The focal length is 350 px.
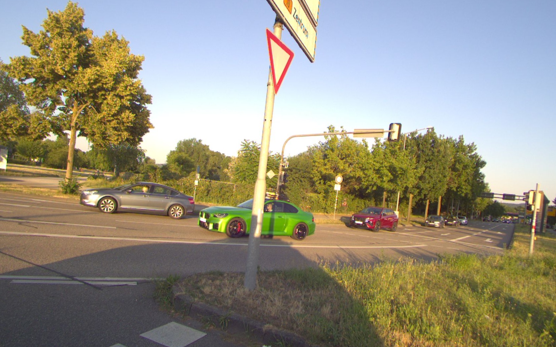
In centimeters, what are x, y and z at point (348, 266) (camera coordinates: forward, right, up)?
(842, 171, -220)

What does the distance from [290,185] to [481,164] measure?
37.9 meters

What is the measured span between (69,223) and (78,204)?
8232mm

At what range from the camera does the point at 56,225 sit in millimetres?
9484

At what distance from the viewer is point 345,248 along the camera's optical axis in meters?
12.5

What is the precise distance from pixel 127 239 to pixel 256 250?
3331 mm

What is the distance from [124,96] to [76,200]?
5848 mm

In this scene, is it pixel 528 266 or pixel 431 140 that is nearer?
pixel 528 266

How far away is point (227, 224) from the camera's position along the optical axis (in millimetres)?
11521

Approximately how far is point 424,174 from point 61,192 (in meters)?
35.2

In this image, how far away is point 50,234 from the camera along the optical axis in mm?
8018

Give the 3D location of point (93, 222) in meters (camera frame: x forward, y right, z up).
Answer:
(11.04, -5.91, -1.53)

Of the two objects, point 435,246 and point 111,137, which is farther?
point 111,137

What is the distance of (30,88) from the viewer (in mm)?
18800

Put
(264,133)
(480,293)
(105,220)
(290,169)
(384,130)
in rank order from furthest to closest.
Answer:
(290,169) > (384,130) > (105,220) > (480,293) > (264,133)

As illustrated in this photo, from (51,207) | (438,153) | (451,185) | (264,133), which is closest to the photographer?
(264,133)

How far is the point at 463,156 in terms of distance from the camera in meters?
55.2

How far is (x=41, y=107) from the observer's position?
20030 mm

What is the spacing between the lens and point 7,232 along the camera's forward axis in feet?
24.8

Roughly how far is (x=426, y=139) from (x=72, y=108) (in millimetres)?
34822

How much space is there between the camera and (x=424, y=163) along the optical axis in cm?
4031

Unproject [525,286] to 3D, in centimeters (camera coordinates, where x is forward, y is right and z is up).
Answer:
(758, 538, -236)

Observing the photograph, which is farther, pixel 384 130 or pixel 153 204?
pixel 384 130
